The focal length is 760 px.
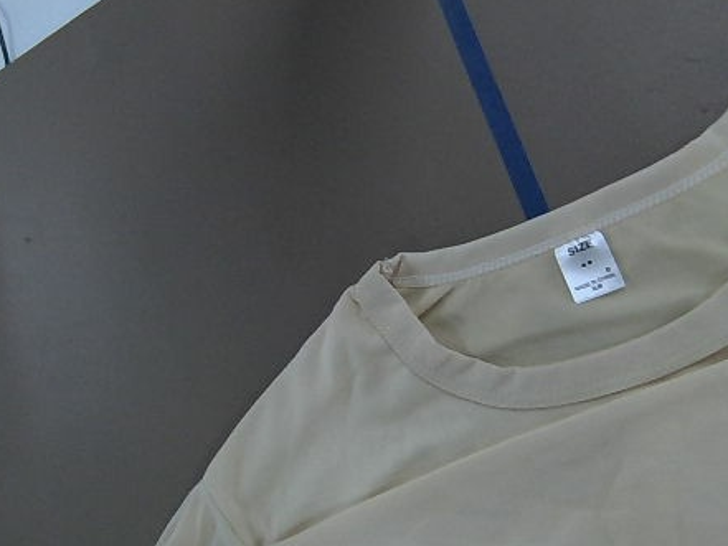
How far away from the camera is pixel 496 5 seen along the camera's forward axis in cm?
35.7

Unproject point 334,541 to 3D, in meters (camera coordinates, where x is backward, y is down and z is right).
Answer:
(-0.345, 0.124, -0.014)

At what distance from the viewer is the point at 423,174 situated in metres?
0.358

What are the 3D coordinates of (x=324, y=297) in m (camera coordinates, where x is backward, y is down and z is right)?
(-0.369, 0.012, -0.019)

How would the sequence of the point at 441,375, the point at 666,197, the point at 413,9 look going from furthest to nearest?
the point at 413,9
the point at 441,375
the point at 666,197

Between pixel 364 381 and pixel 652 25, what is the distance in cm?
19.6

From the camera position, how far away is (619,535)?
0.297 m

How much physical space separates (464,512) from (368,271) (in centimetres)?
11.7

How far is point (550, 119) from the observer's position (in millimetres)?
339

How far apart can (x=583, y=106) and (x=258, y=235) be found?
0.542 feet

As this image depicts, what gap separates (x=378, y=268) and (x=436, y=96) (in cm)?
8.5

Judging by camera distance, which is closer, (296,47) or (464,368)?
(464,368)

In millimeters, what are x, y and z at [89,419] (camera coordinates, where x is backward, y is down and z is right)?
(-413, 81, -152)

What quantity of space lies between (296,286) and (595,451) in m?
0.157

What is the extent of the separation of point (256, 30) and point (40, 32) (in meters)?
0.289

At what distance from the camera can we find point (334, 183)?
376 mm

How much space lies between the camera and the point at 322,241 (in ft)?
1.226

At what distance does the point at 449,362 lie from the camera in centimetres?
33.5

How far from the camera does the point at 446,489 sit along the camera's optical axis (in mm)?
329

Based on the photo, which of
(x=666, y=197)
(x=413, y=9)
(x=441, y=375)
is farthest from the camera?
(x=413, y=9)

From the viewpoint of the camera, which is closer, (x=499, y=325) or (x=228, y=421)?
(x=499, y=325)

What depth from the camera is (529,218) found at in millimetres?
336

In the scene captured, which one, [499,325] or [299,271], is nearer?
[499,325]
